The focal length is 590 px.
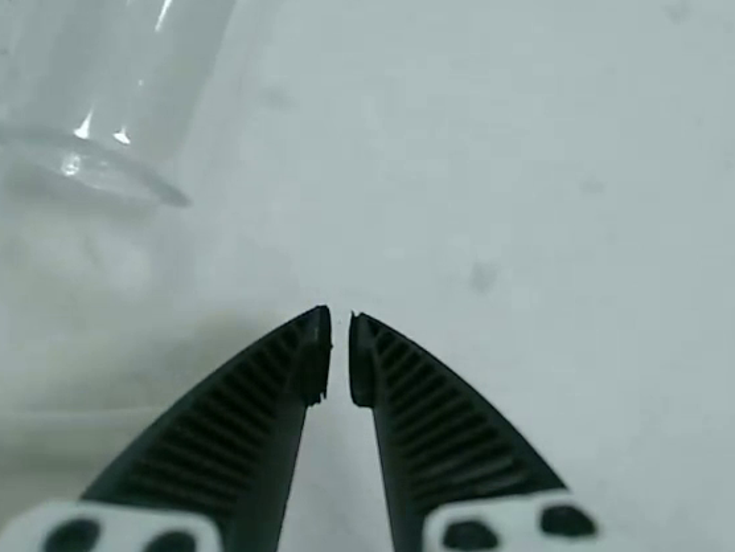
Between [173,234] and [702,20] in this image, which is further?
[702,20]

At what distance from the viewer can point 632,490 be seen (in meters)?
0.170

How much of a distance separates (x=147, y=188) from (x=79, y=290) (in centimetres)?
2.7

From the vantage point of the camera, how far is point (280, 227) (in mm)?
149

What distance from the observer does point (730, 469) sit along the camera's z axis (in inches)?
7.10

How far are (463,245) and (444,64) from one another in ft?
0.167

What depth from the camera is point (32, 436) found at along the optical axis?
0.129 meters

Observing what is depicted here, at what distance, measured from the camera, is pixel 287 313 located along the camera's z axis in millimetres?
148

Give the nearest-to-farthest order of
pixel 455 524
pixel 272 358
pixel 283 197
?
pixel 455 524
pixel 272 358
pixel 283 197

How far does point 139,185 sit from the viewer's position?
0.457 feet

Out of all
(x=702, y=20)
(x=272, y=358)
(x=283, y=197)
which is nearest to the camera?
(x=272, y=358)

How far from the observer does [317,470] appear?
0.478ft

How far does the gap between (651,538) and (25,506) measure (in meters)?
0.160

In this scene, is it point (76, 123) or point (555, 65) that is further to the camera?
point (555, 65)

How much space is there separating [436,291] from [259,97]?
0.223 feet

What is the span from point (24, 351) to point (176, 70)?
73mm

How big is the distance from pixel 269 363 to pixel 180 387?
0.034m

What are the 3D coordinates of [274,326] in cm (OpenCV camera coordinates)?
(-2.3, 1.2, 14.7)

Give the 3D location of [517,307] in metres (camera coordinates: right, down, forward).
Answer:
(0.042, 0.009, 0.165)

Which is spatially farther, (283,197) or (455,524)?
(283,197)

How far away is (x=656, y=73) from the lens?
0.613 ft

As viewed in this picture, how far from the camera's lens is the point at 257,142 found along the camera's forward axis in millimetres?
149

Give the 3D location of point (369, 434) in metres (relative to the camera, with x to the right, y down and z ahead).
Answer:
(0.001, 0.040, 0.151)
